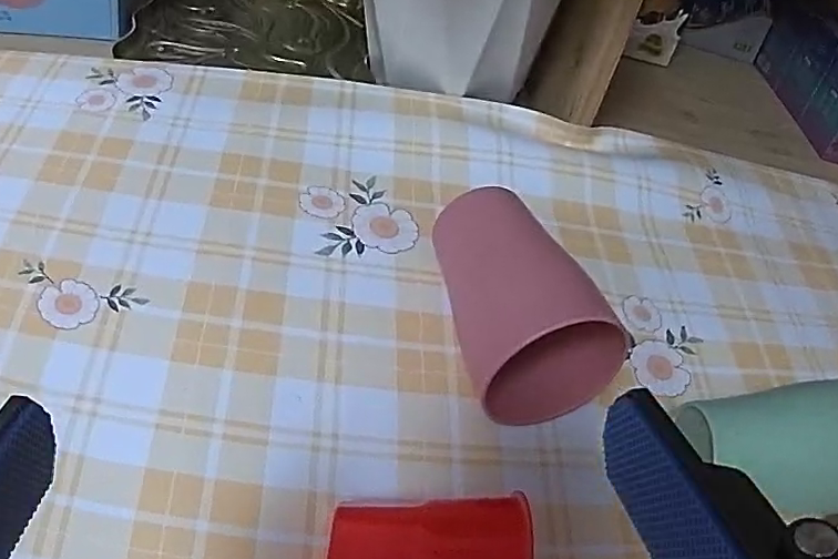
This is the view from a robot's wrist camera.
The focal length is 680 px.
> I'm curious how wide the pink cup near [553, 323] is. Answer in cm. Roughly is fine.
6 cm.
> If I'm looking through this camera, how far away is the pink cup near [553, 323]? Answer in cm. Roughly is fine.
26 cm.
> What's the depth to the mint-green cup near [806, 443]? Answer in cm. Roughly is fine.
24 cm.
